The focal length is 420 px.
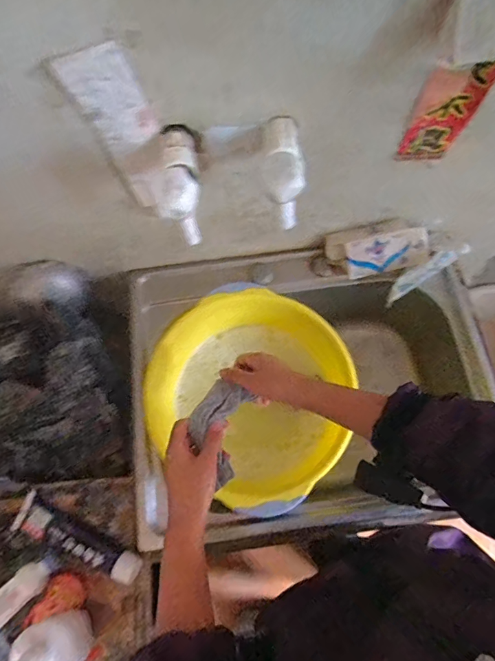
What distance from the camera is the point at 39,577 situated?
1.794ft

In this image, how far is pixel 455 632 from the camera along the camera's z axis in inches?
19.06

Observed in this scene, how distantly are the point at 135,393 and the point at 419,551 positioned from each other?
43.4 centimetres

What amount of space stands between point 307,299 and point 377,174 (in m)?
0.35

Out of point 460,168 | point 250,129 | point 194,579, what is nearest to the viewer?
point 194,579

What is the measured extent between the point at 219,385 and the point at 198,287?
208 millimetres

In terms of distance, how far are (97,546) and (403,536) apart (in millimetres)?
405

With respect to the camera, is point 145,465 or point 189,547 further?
point 145,465

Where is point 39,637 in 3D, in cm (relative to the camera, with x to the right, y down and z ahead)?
(-23.6, 34.8, 47.3)

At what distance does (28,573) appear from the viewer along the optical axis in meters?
0.54

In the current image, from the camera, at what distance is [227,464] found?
1.580 feet

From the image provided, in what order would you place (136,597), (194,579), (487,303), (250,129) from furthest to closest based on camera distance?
(487,303) > (136,597) > (250,129) > (194,579)

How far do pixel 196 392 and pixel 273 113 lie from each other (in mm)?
438

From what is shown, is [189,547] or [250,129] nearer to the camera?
[189,547]

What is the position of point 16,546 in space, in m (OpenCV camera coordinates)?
(-0.326, 0.305, 0.591)

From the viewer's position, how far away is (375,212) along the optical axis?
62.3 centimetres

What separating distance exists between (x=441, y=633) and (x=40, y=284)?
704 mm

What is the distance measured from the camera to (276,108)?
0.43 meters

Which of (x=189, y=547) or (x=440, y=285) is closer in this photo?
(x=189, y=547)

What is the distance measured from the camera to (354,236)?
25.28 inches

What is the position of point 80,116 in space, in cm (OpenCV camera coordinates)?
(-16.3, -20.9, 40.8)

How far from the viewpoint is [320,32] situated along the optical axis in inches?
14.40

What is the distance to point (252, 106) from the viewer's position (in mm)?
431
